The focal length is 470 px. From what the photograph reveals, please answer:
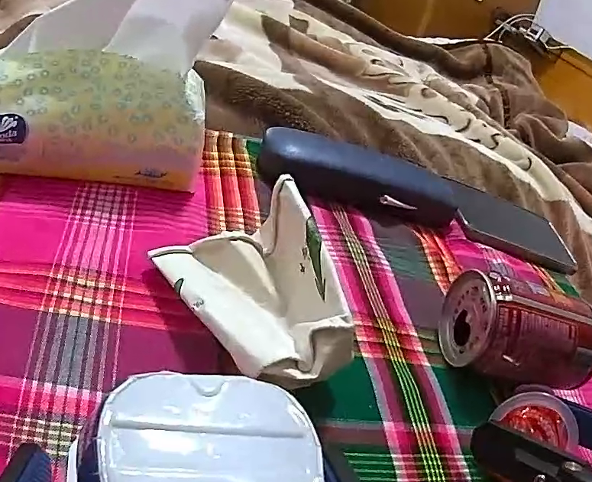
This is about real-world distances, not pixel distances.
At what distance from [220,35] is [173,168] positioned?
68.8 cm

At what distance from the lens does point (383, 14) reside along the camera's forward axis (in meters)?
2.154

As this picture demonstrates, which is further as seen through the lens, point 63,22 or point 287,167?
point 287,167

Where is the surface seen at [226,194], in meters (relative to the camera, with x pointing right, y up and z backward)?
(-0.040, 0.027, -0.272)

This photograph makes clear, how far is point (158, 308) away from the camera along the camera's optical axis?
0.183 m

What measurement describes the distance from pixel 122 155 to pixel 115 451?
185mm

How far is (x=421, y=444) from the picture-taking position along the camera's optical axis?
0.176 metres

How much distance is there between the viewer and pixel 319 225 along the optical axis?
0.921ft

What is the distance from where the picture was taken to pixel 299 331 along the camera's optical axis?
15.7 cm

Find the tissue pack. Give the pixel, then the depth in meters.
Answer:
(80, 118), 0.214 meters

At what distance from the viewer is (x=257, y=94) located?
471mm

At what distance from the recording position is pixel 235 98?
0.471 meters

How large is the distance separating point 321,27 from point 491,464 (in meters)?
1.345

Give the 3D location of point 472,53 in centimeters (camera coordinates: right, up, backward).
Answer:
(64.7, 66.9, -149.6)

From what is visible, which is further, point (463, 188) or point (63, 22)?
point (463, 188)

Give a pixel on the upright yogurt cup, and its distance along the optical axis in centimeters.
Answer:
[200,479], 7.6 centimeters

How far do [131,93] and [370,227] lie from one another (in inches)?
6.40

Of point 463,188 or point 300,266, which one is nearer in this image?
point 300,266

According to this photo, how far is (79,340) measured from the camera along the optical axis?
0.156 metres
